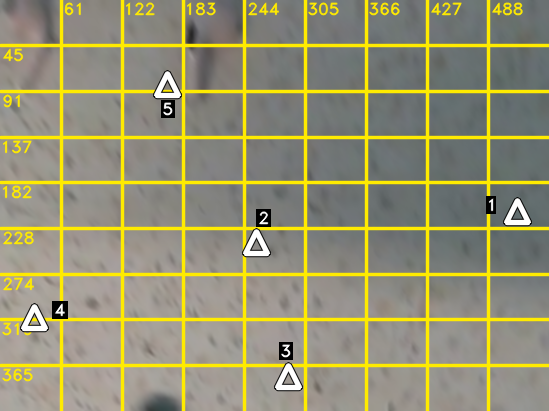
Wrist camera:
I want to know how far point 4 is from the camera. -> That's 0.224 m.
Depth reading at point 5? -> I'd say 0.231 m.
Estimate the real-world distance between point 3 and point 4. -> approx 0.086 m
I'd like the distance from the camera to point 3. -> Approximately 0.213 m.
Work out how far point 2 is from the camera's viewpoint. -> It's 0.220 m away.
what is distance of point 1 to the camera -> Looks like 0.215 m.
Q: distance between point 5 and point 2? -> Roughly 0.060 m.
